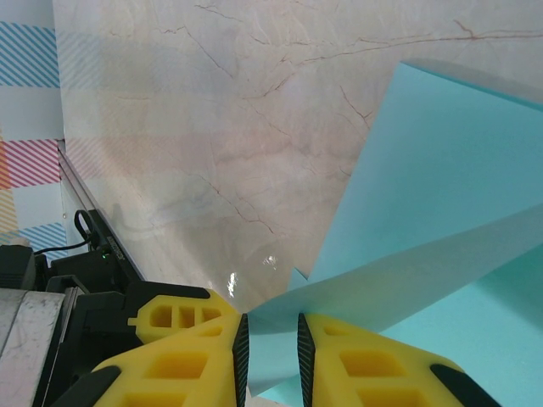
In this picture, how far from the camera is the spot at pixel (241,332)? Approx. 3.2 in
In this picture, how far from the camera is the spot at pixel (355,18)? Approx. 4.6 in
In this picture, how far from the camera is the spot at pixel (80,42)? Approx. 14.8 in
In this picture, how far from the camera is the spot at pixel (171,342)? Approx. 2.8 in
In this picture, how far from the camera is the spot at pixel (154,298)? Approx. 6.3 in
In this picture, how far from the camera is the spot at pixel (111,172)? Approx. 14.4 in
